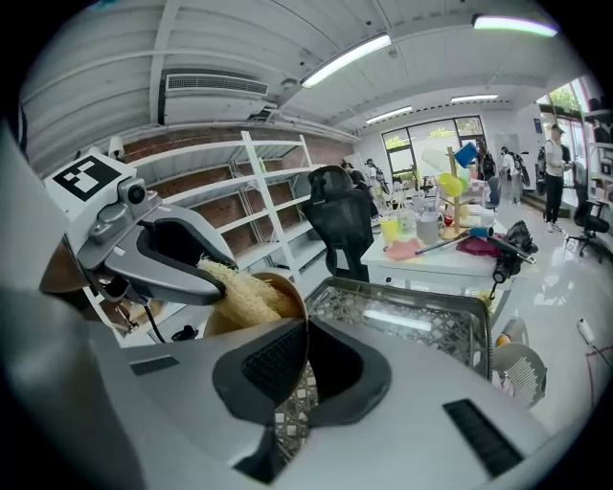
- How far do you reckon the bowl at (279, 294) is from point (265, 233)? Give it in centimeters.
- 214.1 cm
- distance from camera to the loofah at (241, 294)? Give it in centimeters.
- 9.6 cm
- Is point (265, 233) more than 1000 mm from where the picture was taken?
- yep
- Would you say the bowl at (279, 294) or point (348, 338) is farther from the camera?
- the bowl at (279, 294)
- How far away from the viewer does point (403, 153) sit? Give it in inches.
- 138.4 in
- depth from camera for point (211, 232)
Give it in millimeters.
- 119 mm
